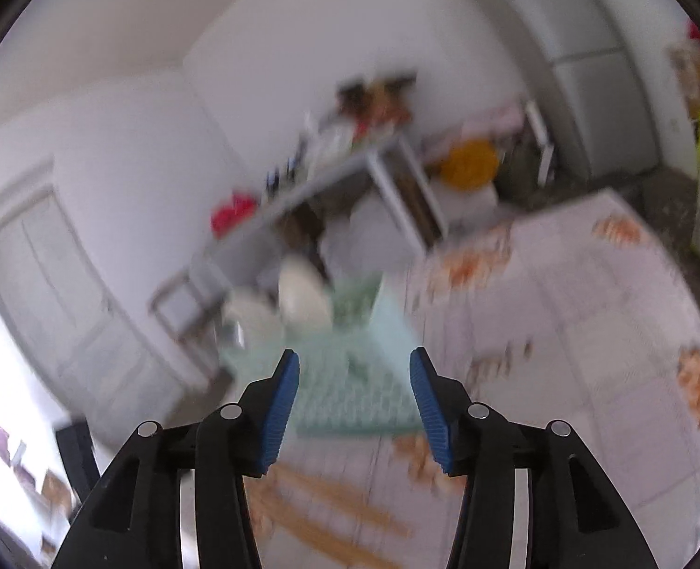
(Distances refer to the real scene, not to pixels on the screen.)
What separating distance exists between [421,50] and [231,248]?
2.056 m

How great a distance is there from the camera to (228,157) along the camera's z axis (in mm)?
2294

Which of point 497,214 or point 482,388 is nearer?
point 482,388

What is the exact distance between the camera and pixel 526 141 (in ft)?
4.679

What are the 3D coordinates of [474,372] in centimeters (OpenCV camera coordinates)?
(12.6, 8.9, 26.2)

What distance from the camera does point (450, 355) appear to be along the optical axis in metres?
0.300

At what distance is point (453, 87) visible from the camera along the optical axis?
155.0cm

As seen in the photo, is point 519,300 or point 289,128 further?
point 289,128

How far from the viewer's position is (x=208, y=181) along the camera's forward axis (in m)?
2.095

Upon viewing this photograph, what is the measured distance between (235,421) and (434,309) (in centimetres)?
35.1

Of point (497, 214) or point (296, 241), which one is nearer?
point (497, 214)

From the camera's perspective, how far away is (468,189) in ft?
4.868

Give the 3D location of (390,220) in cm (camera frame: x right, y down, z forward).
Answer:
(22.0, -35.3, 153.7)

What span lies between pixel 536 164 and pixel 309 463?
2.029m

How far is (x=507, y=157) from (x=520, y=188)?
22.6 cm

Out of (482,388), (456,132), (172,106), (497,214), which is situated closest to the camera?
(482,388)

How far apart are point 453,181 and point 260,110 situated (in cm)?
168.8

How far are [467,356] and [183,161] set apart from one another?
2477 millimetres

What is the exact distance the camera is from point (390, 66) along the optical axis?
158.1 centimetres

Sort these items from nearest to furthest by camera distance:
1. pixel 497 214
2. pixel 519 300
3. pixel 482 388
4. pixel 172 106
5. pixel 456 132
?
1. pixel 482 388
2. pixel 519 300
3. pixel 497 214
4. pixel 456 132
5. pixel 172 106

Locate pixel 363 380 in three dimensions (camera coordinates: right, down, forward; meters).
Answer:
(0.011, 0.080, 0.229)

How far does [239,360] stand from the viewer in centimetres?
27.0

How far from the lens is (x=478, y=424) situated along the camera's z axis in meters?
0.068
